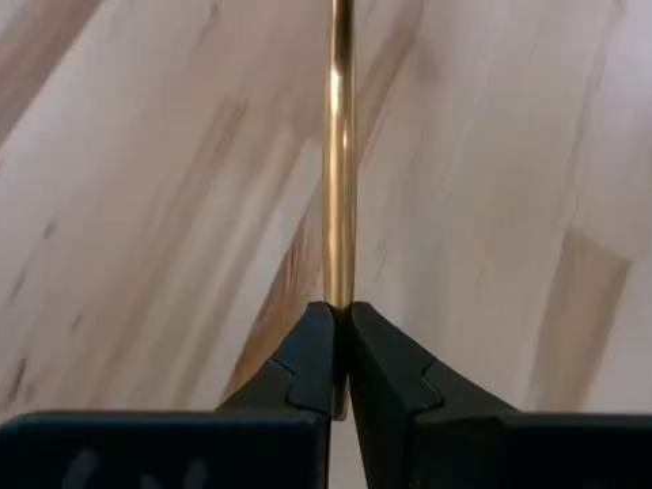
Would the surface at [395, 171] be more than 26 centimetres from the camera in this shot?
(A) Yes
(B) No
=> B
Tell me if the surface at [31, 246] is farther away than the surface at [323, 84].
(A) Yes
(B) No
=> B
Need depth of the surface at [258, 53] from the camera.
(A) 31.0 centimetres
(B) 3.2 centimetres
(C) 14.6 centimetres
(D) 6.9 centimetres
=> C
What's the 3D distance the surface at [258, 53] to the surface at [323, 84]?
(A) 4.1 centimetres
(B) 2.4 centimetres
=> B
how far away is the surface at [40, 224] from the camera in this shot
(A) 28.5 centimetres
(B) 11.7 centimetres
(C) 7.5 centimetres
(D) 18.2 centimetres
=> B
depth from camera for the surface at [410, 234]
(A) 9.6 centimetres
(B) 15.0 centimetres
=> B
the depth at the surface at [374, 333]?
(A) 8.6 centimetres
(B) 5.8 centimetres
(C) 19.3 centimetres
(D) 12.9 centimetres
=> A
